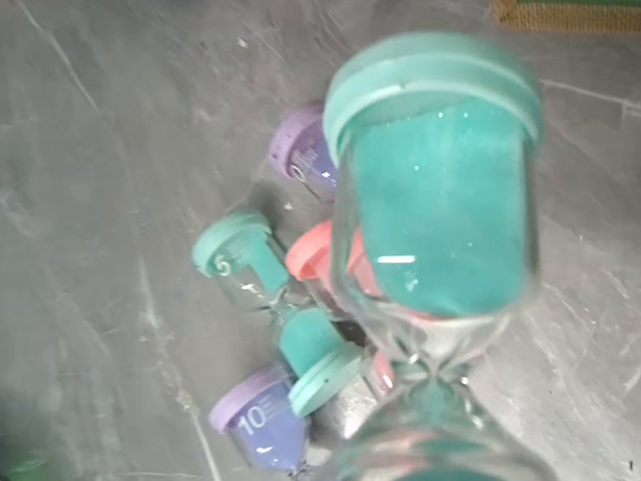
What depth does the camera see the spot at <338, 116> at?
Estimated at 0.093 meters.

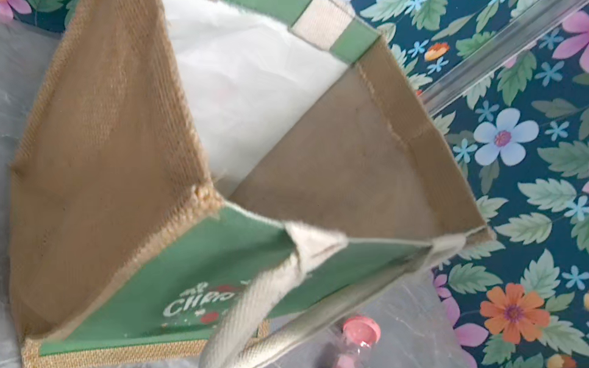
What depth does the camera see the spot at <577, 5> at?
Estimated at 0.774 meters.

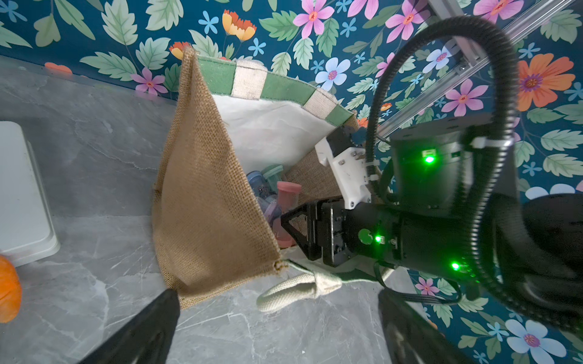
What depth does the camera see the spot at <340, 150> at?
Estimated at 0.239 meters.

